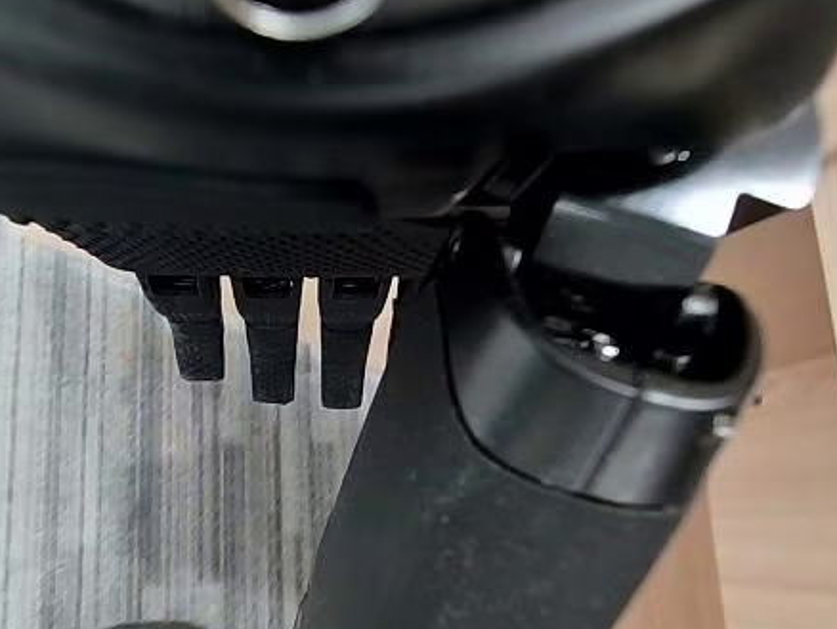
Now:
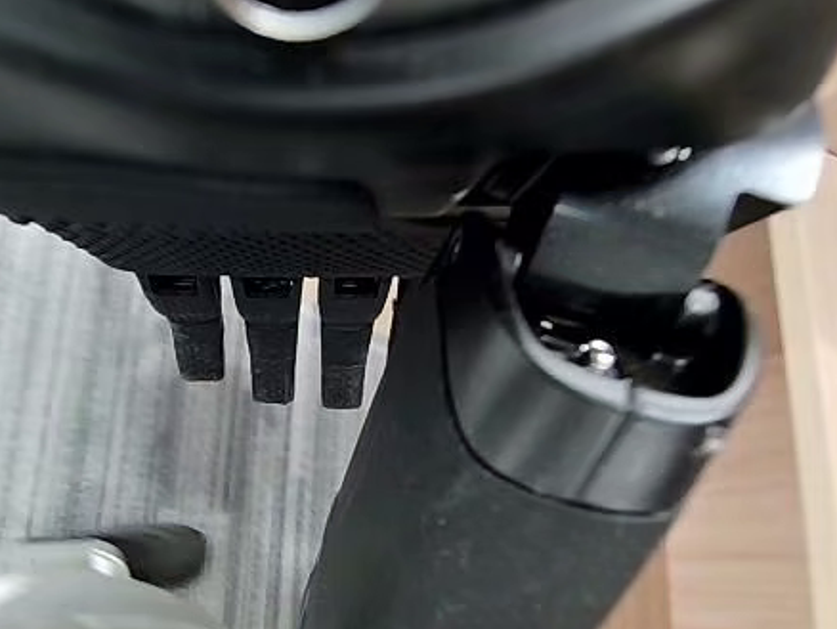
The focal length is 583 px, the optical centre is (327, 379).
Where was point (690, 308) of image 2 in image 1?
on the gripper
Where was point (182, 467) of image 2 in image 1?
[165, 538]
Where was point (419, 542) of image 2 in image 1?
on the gripper
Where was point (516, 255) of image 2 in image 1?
on the gripper
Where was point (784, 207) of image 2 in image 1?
on the gripper
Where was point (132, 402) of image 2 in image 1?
[103, 473]
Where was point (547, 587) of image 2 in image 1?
on the gripper
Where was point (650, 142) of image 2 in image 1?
on the gripper
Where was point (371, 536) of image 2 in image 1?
on the gripper
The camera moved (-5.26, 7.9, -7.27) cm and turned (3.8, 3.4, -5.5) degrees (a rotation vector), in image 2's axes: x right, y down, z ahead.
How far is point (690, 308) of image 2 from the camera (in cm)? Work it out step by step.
Match in image 1: it moves with the camera, so can't triangulate
Depth ≈ 5.8 cm
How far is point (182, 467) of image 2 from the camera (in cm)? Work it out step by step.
Match in image 1: (165, 538)
Lens distortion: small
Corrected for the turn = (165, 538) rotated by (-3.8, -3.4, 5.5) degrees = (106, 565)
Parallax in y = 565 - 467 = 98 px
Pixels from centre = 565 - 379 = 186 px
Depth = (focal length × move down - pixels from centre × move ahead) / parallax = (583 × 7.9 - 186 × (-7.27)) / 98 = (4605.7 - (-1352.22)) / 98 = 5957.92 / 98 = 60.8 cm
